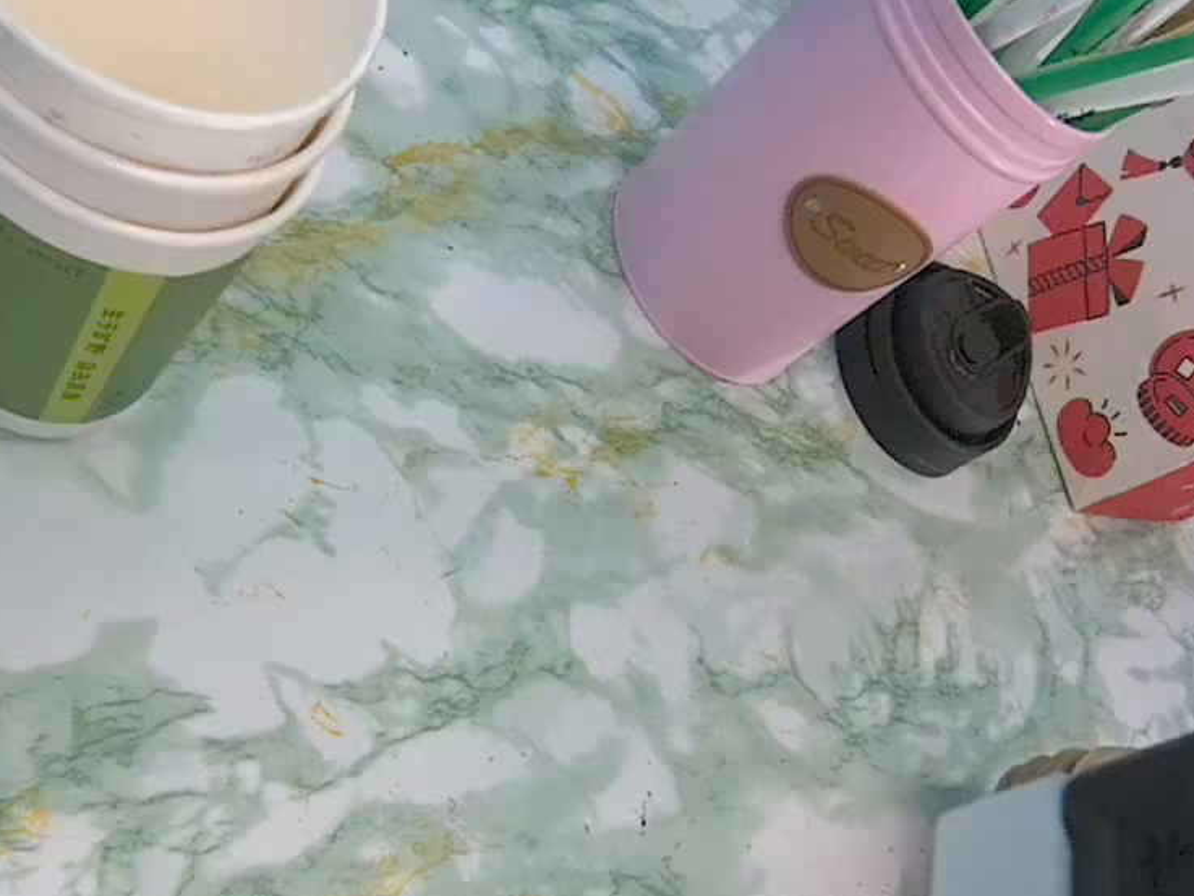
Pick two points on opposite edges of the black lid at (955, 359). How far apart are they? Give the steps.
Physical size ≈ 9.4 cm
Edge pixels: (864, 424), (1024, 311)
Size in the image = √((1024 − 864)² + (424 − 311)²) = 196 px
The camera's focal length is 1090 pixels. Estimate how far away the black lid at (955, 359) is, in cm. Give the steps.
Depth = focal length × physical size ÷ size in the image = 1090 × 9.4 ÷ 196 = 52.3 cm
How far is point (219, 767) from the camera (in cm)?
30.1
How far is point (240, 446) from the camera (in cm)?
33.6
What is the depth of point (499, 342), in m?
0.406
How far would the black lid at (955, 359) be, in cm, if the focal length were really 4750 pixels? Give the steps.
Depth = focal length × physical size ÷ size in the image = 4750 × 9.4 ÷ 196 = 227.8 cm
